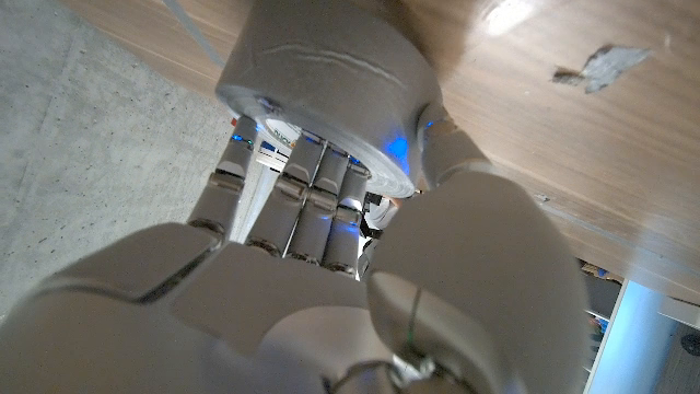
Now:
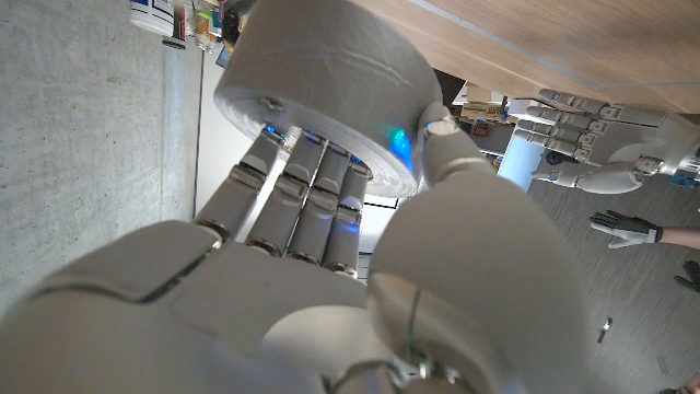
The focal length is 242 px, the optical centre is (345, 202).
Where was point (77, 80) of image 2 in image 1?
[197, 198]
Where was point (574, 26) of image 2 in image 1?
out of view
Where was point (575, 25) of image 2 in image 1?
out of view
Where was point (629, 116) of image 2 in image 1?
out of view
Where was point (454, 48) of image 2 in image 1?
[615, 257]
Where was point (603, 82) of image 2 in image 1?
out of view
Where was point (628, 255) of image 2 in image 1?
out of view
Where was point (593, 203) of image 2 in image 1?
out of view
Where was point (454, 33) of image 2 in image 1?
[631, 254]
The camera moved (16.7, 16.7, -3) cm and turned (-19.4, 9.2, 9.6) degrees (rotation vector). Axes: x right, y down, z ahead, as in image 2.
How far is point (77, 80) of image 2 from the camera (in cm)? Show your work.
Match in image 1: (197, 198)
Lens distortion: small, but non-square pixels can throw off triangulation
Depth: about 74.9 cm
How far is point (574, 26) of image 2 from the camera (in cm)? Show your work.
Match in image 1: out of view, so can't triangulate
Depth: about 35.7 cm
